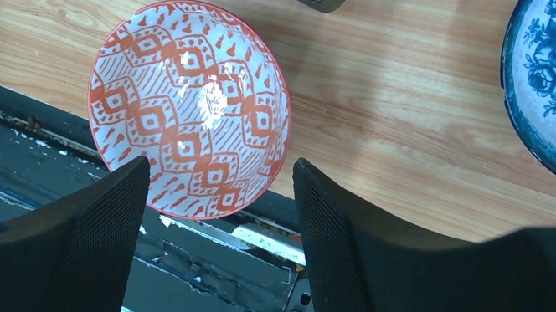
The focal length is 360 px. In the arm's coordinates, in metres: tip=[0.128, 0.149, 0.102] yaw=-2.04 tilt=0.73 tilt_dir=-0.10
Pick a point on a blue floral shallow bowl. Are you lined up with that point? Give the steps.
Blue floral shallow bowl: at (547, 50)
Going straight down, the gripper lands at: (261, 128)
Gap right in the picture ~ 0.137 m
Gap up in the picture ~ 0.046 m
Picture right, in the arm's axes = (cos(yaw), sin(yaw)) = (cos(-2.04), sin(-2.04)) = (-0.452, -0.892)
Picture up, in the arm's axes = (-sin(yaw), cos(yaw)) = (0.892, -0.452)
Move = gap right * picture right + gap up * picture up = 0.137 * (-0.452, -0.892) + 0.046 * (0.892, -0.452) = (-0.021, -0.143) m
Goal = tip + move = (0.128, 0.149) + (-0.021, -0.143) = (0.107, 0.006) m
Length of the move = sqrt((-0.021)**2 + (-0.143)**2) = 0.145 m
Lined up (within 0.02 m)? 0.145 >= 0.02, so no
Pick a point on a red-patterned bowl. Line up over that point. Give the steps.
Red-patterned bowl: at (189, 98)
Going straight down, the gripper lands at: (261, 128)
Gap right in the picture ~ -0.051 m
Gap up in the picture ~ 0.014 m
Picture right, in the arm's axes = (cos(yaw), sin(yaw)) = (cos(-2.04), sin(-2.04)) = (-0.452, -0.892)
Picture up, in the arm's axes = (-sin(yaw), cos(yaw)) = (0.892, -0.452)
Move = gap right * picture right + gap up * picture up = -0.051 * (-0.452, -0.892) + 0.014 * (0.892, -0.452) = (0.036, 0.039) m
Goal = tip + move = (0.128, 0.149) + (0.036, 0.039) = (0.164, 0.188) m
Length of the move = sqrt(0.036**2 + 0.039**2) = 0.053 m
Lined up before the move (within 0.02 m)? 0.053 >= 0.02, so no
